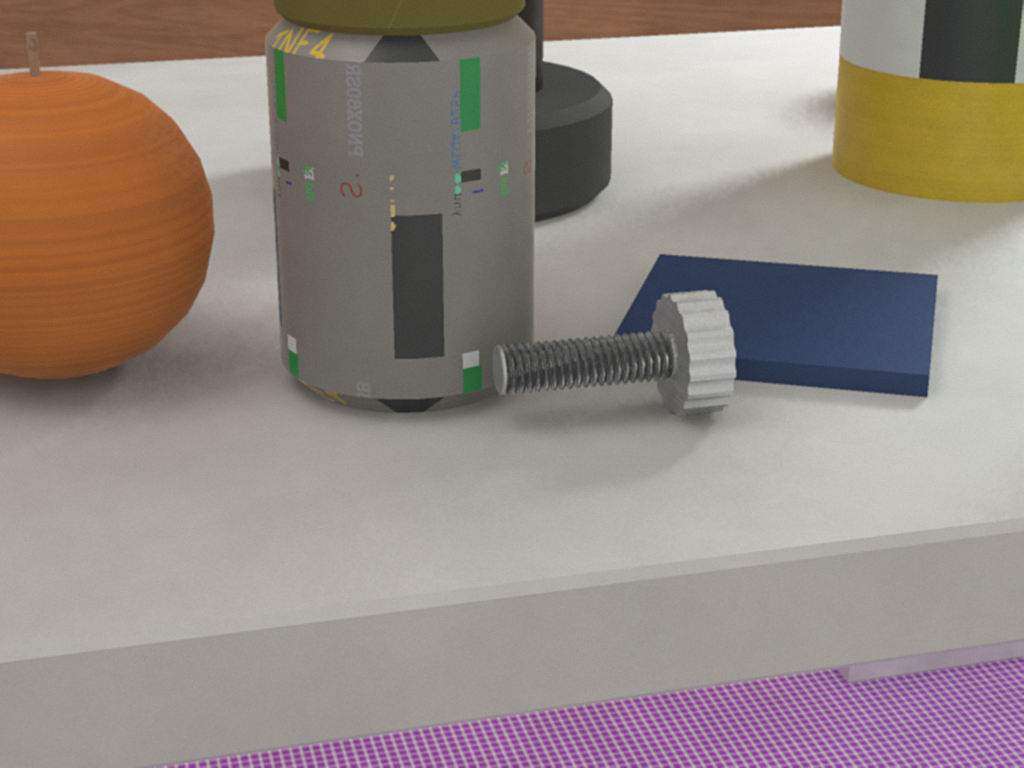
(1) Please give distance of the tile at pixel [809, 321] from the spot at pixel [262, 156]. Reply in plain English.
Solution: ~25.6 cm
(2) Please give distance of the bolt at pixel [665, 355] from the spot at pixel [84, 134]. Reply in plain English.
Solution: ~14.3 cm
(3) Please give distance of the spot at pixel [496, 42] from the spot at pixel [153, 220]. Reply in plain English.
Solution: ~9.0 cm
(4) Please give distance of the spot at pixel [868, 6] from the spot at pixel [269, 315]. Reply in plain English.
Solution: ~23.7 cm
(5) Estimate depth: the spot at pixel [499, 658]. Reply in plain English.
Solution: It's roughly 34.7 cm from the lens.
